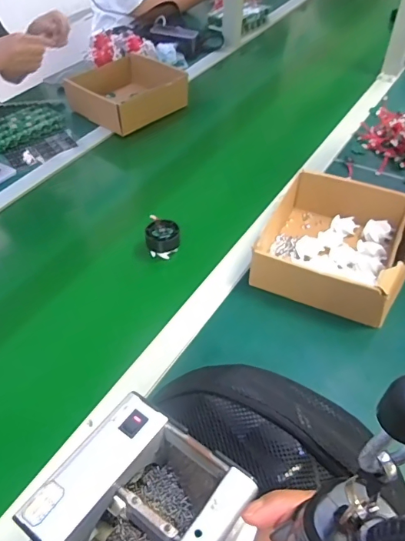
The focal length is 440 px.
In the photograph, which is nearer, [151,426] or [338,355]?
[151,426]

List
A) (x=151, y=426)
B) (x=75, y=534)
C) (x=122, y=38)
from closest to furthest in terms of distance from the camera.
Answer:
(x=75, y=534) → (x=151, y=426) → (x=122, y=38)

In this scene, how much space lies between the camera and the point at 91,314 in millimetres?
747

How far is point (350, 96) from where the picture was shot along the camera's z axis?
5.393 feet

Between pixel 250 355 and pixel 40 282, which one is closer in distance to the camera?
pixel 250 355

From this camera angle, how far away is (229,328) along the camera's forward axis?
601 mm

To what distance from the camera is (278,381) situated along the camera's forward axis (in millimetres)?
492

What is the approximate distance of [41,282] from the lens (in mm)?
697

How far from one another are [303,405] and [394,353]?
0.181m

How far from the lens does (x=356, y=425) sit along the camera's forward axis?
470 mm

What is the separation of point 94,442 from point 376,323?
16.11 inches

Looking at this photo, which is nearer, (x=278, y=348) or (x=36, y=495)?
(x=36, y=495)

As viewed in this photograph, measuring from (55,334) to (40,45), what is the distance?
598 mm

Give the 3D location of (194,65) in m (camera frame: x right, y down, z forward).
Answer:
(-0.027, -0.583, 1.326)

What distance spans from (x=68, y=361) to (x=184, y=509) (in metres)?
0.400

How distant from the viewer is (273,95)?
1.852m

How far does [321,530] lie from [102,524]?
26.6 centimetres

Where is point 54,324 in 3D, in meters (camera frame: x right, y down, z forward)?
(-0.242, 0.090, 0.694)

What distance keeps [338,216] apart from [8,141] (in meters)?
0.688

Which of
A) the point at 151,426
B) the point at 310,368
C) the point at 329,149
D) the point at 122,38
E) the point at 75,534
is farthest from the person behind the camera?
the point at 122,38

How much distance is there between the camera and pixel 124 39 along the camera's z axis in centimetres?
121.8

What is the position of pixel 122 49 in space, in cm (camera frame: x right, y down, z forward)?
(-21.7, -58.0, 121.1)

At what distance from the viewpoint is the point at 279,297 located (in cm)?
62.3
